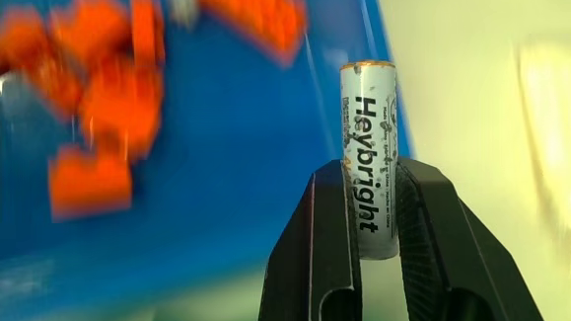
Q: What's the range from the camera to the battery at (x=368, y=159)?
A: 3.4 inches
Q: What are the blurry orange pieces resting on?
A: A blue surface, possibly a tray.
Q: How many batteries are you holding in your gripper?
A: You can see one battery held in the gripper.
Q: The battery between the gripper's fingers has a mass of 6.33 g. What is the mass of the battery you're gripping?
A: The battery has a mass of 6.33 g.
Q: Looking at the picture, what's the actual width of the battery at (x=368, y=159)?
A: 0.5 inches
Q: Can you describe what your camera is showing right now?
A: Dark gripper fingers are holding a white cylinder with black printing in front of the camera. Behind it, out of focus, is a blue surface with several orange pieces on it, next to a pale cream-coloured area.
